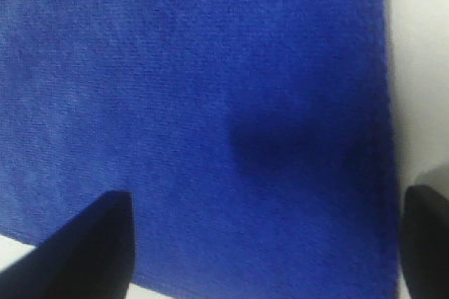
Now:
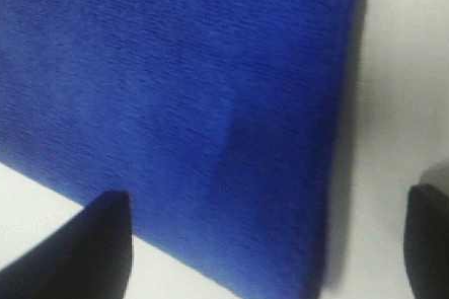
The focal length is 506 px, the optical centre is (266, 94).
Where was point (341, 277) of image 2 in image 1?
out of view
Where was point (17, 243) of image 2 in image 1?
out of view
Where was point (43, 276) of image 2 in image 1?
on the gripper
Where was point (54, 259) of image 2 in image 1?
on the gripper
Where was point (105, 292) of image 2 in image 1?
on the gripper
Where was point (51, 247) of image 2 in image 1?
on the gripper
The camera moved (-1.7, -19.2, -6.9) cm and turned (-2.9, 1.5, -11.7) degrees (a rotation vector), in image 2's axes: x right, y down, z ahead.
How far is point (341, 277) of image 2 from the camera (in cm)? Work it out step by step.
Match in image 1: out of view, so can't triangulate
Depth by eye ≈ 15.1 cm
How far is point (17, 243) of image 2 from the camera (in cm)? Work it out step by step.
Match in image 1: out of view, so can't triangulate
Depth by eye ≈ 24.1 cm
